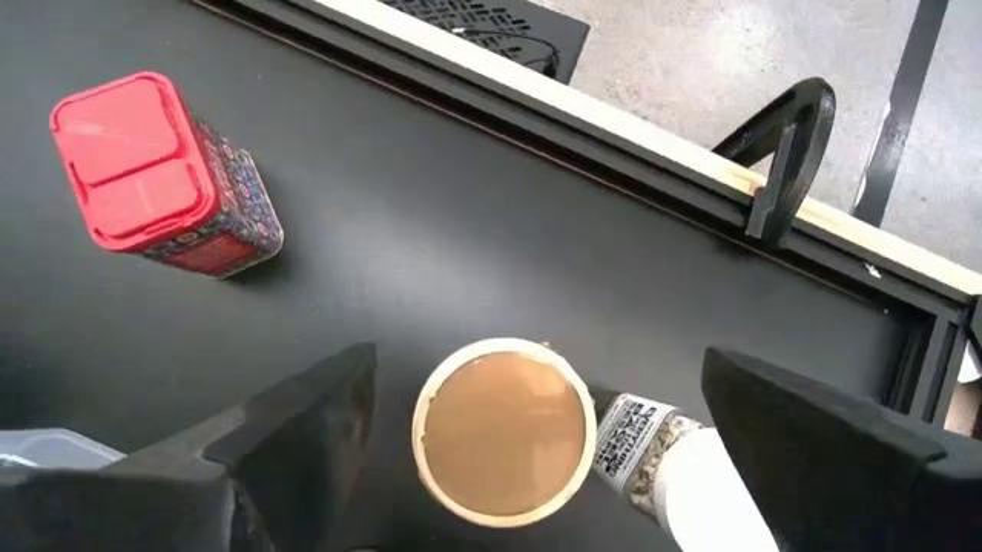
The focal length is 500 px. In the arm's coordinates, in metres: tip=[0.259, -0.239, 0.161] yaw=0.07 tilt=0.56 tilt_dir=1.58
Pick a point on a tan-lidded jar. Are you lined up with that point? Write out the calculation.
Tan-lidded jar: at (504, 433)
Spot straight below the gripper: (523, 368)
Error right in the image ≈ -0.006 m
Error up in the image ≈ -0.021 m
Image right, in the arm's axes = (cos(yaw), sin(yaw)) = (cos(0.07), sin(0.07)) = (0.998, 0.070)
Image up, in the arm's axes = (-sin(yaw), cos(yaw)) = (-0.070, 0.998)
Move = error right · image right + error up · image up = -0.006 · (0.998, 0.070) + (-0.021) · (-0.070, 0.998) = (-0.005, -0.021) m
Target = tip + move = (0.259, -0.239) + (-0.005, -0.021) = (0.254, -0.260) m
Distance to move = √((-0.005)² + (-0.021)²) = 0.022 m
Lined up (within 0.02 m)? 0.022 ≥ 0.02, so no
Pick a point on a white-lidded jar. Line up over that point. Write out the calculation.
White-lidded jar: at (698, 479)
Spot straight below the gripper: (523, 368)
Error right in the image ≈ 0.057 m
Error up in the image ≈ -0.036 m
Image right, in the arm's axes = (cos(yaw), sin(yaw)) = (cos(0.07), sin(0.07)) = (0.998, 0.070)
Image up, in the arm's axes = (-sin(yaw), cos(yaw)) = (-0.070, 0.998)
Move = error right · image right + error up · image up = 0.057 · (0.998, 0.070) + (-0.036) · (-0.070, 0.998) = (0.059, -0.032) m
Target = tip + move = (0.259, -0.239) + (0.059, -0.032) = (0.318, -0.271) m
Distance to move = √(0.059² + (-0.032)²) = 0.067 m
Lined up to begin with (within 0.02 m)? 0.067 ≥ 0.02, so no
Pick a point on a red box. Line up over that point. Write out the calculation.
Red box: at (158, 174)
Spot straight below the gripper: (523, 368)
Error right in the image ≈ -0.138 m
Error up in the image ≈ 0.073 m
Image right, in the arm's axes = (cos(yaw), sin(yaw)) = (cos(0.07), sin(0.07)) = (0.998, 0.070)
Image up, in the arm's axes = (-sin(yaw), cos(yaw)) = (-0.070, 0.998)
Move = error right · image right + error up · image up = -0.138 · (0.998, 0.070) + 0.073 · (-0.070, 0.998) = (-0.143, 0.063) m
Target = tip + move = (0.259, -0.239) + (-0.143, 0.063) = (0.116, -0.176) m
Distance to move = √((-0.143)² + 0.063²) = 0.156 m
Lined up to begin with (within 0.02 m)? 0.156 ≥ 0.02, so no
